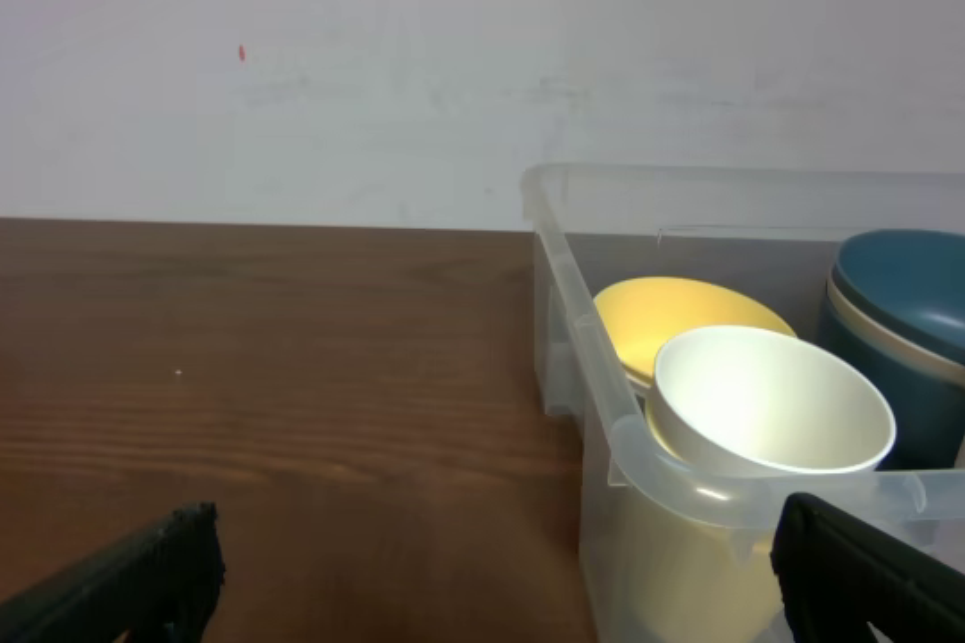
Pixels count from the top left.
**Question:** How far would the fingers have to move in a straight line to touch the cream cup?
**Answer:** 0.158 metres

